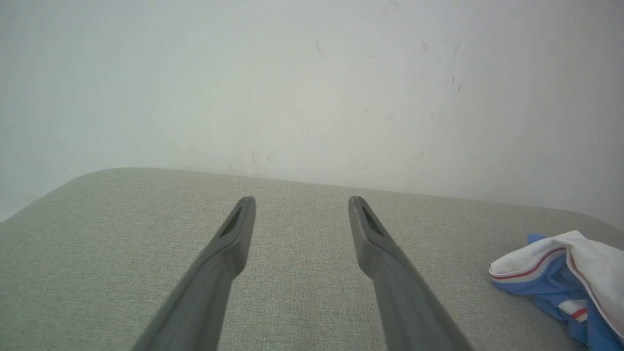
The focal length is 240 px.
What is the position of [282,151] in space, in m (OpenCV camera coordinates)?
(-0.062, -0.045, 0.557)

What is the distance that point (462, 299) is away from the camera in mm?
234

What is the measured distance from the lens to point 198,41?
44.9 centimetres

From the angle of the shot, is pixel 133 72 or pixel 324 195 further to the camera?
pixel 133 72

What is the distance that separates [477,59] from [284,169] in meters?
0.466

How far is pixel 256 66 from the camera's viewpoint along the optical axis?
18.54 inches

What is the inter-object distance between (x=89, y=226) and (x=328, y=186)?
334mm

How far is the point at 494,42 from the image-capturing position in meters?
0.448

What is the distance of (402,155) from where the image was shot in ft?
1.849

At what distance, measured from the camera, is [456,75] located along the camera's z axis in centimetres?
47.8

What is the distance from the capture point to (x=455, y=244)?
313 millimetres

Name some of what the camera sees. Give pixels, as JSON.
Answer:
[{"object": "garment", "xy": [575, 273]}]

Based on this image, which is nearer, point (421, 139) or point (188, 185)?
point (188, 185)

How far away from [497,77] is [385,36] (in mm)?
253

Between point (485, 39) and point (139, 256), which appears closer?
point (139, 256)

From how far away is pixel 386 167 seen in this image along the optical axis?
0.579 m

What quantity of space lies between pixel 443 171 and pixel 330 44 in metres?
0.401

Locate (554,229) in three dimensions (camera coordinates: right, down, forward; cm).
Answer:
(41.0, 9.7, 38.2)
